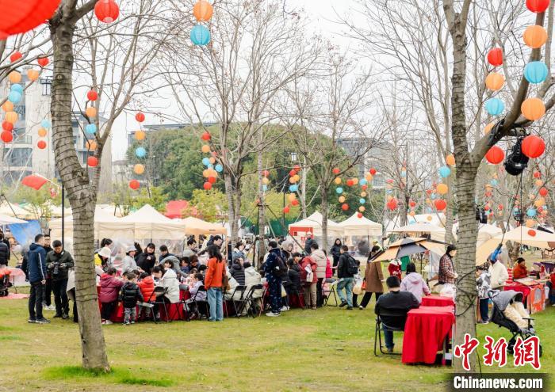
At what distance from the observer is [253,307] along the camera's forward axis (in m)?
17.3

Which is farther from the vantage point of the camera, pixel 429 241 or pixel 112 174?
pixel 112 174

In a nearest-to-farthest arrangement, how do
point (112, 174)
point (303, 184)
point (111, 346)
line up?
point (111, 346), point (303, 184), point (112, 174)

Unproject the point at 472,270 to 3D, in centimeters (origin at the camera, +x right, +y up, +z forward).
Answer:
(221, -85, 827)

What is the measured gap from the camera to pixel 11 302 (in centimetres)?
1831

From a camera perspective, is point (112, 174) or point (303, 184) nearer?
point (303, 184)

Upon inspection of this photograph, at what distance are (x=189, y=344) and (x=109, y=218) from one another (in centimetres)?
1318

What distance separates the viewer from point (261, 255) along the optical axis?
24.3m

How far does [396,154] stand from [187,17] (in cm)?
1928

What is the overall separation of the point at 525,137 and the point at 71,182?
18.5 ft

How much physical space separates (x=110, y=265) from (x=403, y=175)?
17.6 m

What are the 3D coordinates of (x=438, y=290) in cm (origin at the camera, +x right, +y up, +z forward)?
(396, -231, 1781)

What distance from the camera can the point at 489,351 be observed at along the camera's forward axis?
11.2 m

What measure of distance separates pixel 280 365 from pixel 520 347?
3664 millimetres

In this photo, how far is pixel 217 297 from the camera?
52.7ft

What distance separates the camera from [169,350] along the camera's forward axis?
11727 millimetres

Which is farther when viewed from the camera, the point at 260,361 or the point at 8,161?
the point at 8,161

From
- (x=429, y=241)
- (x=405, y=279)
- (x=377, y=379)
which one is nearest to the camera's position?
(x=377, y=379)

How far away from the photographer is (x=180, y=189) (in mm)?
62406

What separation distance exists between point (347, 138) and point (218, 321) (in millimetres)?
14686

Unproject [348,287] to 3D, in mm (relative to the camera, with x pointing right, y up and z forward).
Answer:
(1845, -2392, 18891)

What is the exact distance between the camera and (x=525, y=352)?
10930 mm

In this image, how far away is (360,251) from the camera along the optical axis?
1583 inches
